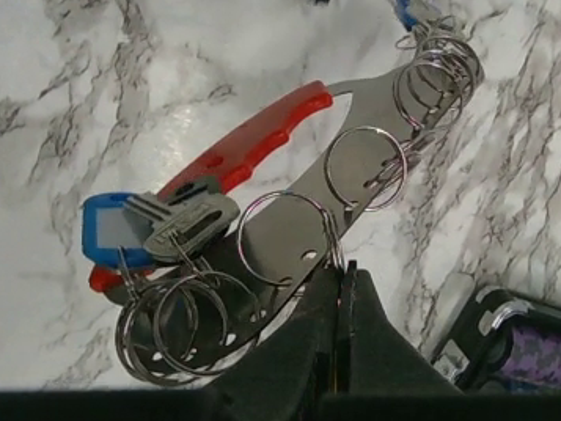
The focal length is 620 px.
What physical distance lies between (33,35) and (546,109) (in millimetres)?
276

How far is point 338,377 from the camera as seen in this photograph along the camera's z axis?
86mm

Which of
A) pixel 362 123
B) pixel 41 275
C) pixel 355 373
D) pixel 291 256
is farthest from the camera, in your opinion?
pixel 41 275

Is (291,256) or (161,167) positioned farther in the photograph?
(161,167)

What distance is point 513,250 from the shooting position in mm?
396

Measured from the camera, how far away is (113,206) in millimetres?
164

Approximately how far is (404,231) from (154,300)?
9.86 inches

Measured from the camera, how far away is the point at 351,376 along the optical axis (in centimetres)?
8.3

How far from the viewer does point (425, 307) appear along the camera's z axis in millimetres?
401

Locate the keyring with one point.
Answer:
(280, 230)

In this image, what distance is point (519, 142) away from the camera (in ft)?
1.182

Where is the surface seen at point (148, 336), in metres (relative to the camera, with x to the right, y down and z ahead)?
(-0.029, 0.028, 0.144)

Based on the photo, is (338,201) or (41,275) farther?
(41,275)

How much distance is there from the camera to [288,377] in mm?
83

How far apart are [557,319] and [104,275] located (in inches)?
12.70

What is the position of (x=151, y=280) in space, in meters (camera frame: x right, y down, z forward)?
(-0.029, 0.016, 0.148)

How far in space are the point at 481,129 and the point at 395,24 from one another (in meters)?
0.085

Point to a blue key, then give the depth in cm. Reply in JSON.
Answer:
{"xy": [117, 230], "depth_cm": 15.9}

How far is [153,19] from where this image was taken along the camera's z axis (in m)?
0.293
